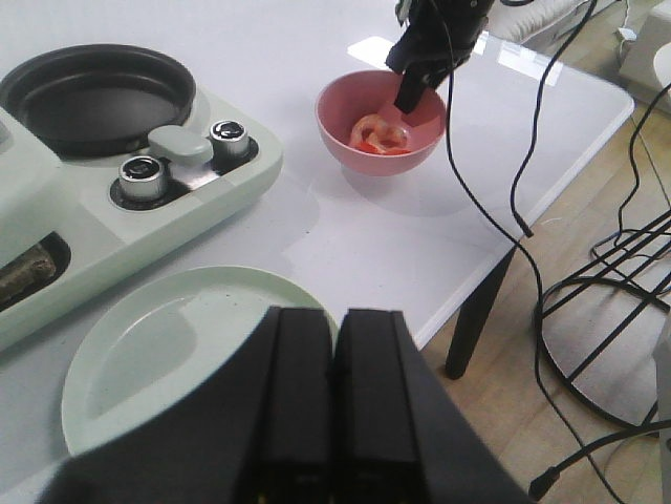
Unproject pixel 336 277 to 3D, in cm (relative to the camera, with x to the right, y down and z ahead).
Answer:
(0.0, 4.2, 44.5)

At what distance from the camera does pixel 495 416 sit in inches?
49.01

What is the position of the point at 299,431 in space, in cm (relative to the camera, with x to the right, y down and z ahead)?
(-0.5, 2.9, 7.5)

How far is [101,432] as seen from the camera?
32.6 cm

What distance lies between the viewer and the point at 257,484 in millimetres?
71

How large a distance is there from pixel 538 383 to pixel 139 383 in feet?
3.91

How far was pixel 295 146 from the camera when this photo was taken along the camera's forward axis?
1.877 ft

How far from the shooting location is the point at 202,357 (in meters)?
0.37

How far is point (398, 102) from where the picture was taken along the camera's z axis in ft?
1.79

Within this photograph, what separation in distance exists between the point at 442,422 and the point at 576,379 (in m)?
1.45

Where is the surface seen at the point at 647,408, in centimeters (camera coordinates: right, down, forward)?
(77.9, 45.1, 129.8)

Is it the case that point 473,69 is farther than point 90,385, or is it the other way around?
point 473,69

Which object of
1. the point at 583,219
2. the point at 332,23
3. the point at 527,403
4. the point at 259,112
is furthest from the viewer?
the point at 583,219

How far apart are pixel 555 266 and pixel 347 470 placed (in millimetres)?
1700

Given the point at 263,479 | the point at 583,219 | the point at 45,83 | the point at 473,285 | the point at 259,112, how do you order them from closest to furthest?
the point at 263,479, the point at 473,285, the point at 45,83, the point at 259,112, the point at 583,219

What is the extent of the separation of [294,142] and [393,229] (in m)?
0.16

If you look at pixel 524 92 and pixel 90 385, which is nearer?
pixel 90 385

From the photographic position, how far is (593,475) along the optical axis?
3.833 feet

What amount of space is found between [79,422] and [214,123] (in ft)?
0.89

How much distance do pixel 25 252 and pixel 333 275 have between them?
22.9 cm

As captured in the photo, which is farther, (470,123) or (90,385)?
(470,123)

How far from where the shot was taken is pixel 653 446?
48.53 inches

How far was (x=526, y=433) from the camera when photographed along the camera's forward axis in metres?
1.22
